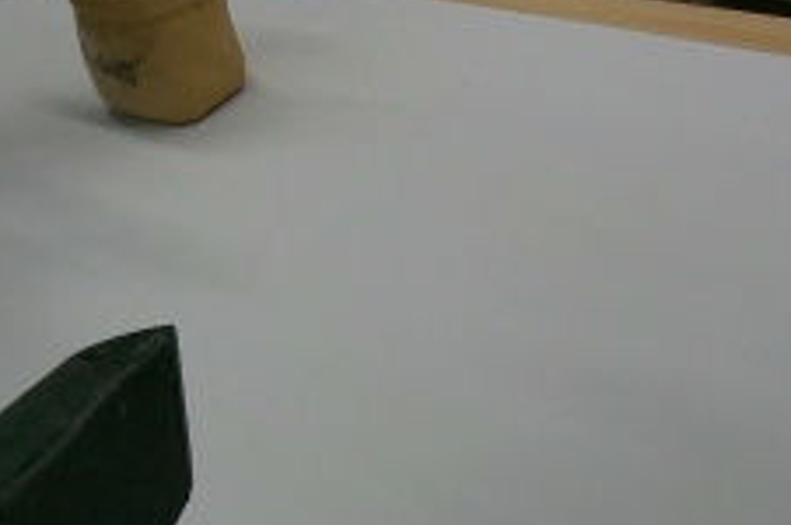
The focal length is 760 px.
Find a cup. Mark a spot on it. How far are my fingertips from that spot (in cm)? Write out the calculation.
Where the fingertips would meet: pixel (507, 355), depth ≈ 11.2 cm
Cup: pixel (159, 40), depth ≈ 37.5 cm
Forward = object depth - fingertip depth = 37.5 - 11.2 = 26.3 cm
Right of the fingertips ≈ -15.1 cm
Down from the fingertips ≈ -14.0 cm
Straight-line distance = sqrt(forward^2 + right^2 + down^2) = sqrt(26.3^2 + (-15.1)^2 + (-14.0)^2) = 33.4 cm
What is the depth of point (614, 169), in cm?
34.0
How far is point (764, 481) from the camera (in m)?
0.219
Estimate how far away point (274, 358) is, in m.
0.273
